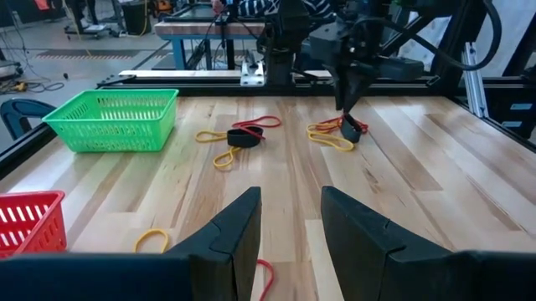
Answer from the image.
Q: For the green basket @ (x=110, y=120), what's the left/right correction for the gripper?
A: Should be 0.215 meters to the left.
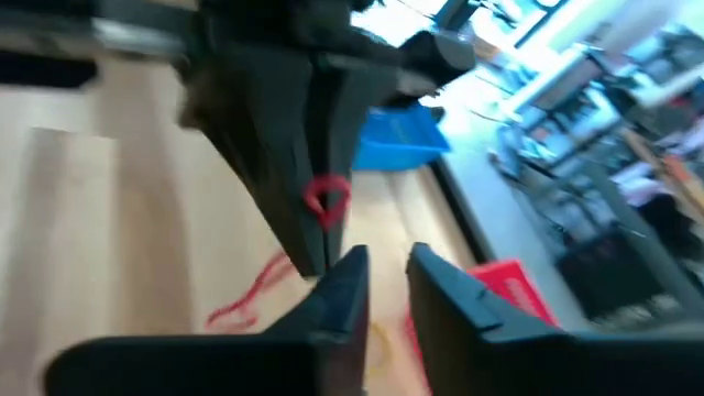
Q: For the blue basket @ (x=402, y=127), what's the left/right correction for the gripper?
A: Should be 0.046 meters to the right.
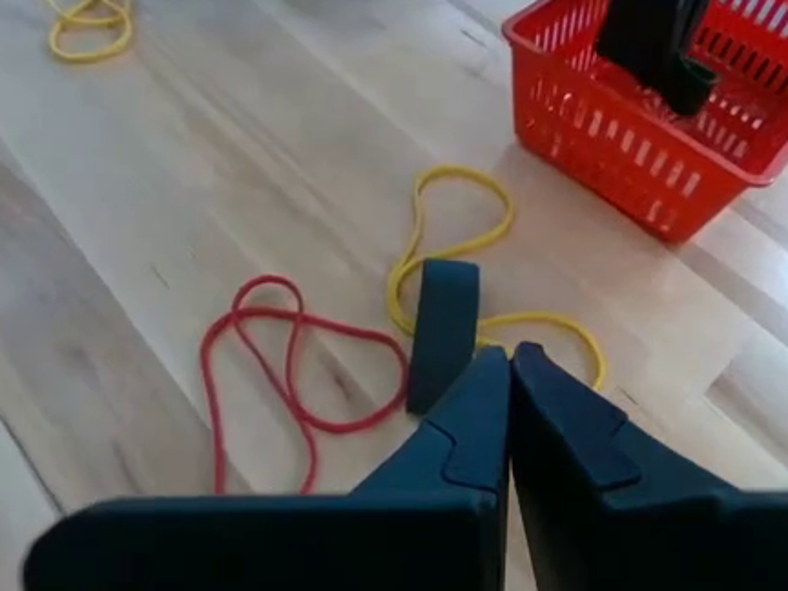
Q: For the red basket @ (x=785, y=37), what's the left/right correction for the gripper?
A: Should be 0.151 meters to the right.
